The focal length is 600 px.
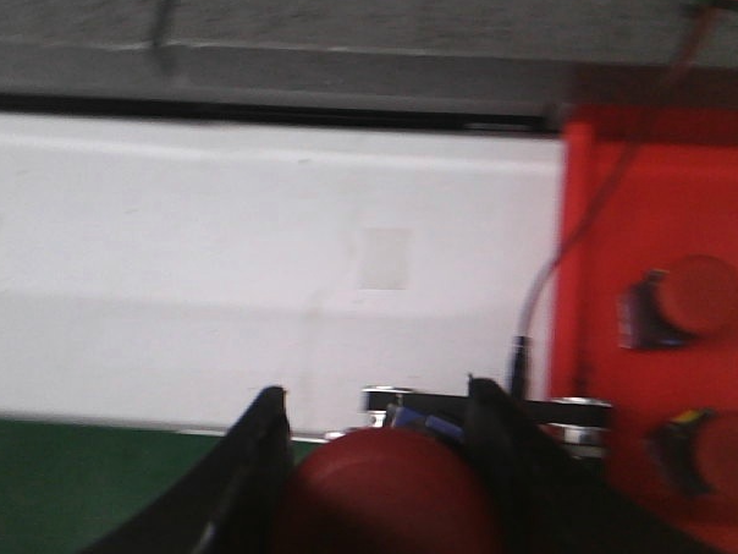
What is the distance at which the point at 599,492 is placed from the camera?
0.08 m

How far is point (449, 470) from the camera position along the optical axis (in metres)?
0.10

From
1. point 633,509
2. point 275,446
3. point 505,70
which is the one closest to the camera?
point 633,509

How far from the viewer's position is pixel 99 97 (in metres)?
0.42

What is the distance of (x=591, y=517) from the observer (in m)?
0.07

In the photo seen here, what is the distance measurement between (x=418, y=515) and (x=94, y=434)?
0.803ft

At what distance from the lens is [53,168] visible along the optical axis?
0.41m

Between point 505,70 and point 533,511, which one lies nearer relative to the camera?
point 533,511

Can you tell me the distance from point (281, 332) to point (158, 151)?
0.15 meters

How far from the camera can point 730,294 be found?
275mm

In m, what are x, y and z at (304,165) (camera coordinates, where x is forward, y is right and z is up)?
(0.397, -0.042, 0.074)

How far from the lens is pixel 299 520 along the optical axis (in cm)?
9.4

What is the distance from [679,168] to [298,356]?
26.0 cm

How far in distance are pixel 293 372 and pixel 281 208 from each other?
4.18 inches

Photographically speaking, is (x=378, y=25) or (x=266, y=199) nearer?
(x=378, y=25)

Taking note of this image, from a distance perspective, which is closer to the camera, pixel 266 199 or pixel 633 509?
pixel 633 509

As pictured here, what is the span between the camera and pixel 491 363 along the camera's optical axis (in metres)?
0.35

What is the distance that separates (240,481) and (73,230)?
14.50 inches

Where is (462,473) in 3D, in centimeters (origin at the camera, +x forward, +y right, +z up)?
(9.9, 1.5, -3.2)

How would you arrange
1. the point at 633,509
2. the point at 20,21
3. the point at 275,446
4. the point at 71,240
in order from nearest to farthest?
the point at 633,509, the point at 275,446, the point at 20,21, the point at 71,240

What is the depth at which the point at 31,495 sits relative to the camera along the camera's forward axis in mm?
287

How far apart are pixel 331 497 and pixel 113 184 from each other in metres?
0.36

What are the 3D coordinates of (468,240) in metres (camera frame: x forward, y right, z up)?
(0.373, 0.062, 0.023)
